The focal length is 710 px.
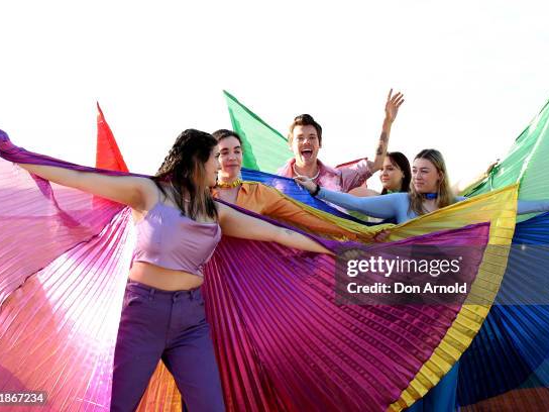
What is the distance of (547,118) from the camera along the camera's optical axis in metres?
4.80

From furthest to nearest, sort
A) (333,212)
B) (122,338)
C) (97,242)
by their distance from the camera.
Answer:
(333,212) → (97,242) → (122,338)

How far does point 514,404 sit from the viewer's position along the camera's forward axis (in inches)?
171

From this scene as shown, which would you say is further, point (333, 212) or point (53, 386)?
point (333, 212)

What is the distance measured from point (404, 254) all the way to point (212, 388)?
48.7 inches

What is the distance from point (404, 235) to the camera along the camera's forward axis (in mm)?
3808

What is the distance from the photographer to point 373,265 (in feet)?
11.5

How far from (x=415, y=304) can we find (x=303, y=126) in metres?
1.49

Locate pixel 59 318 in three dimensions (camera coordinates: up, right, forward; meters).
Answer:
(-0.51, -0.97, 3.19)

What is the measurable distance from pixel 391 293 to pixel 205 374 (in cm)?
112

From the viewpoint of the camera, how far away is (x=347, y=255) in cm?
347

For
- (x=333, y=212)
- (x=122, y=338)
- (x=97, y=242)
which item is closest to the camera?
(x=122, y=338)

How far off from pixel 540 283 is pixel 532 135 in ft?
3.87

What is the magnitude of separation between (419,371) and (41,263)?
1829 mm

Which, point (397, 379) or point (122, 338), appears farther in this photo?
point (397, 379)

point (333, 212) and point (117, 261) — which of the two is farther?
point (333, 212)

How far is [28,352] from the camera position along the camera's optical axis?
3176mm

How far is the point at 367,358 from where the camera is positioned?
3430mm

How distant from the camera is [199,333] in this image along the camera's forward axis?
113 inches

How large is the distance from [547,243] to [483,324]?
62cm

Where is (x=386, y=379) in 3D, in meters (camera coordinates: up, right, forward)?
(-0.83, 0.53, 3.39)

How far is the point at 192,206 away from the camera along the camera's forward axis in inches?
114

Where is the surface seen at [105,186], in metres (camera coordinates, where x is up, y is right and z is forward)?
(0.08, -0.68, 2.88)
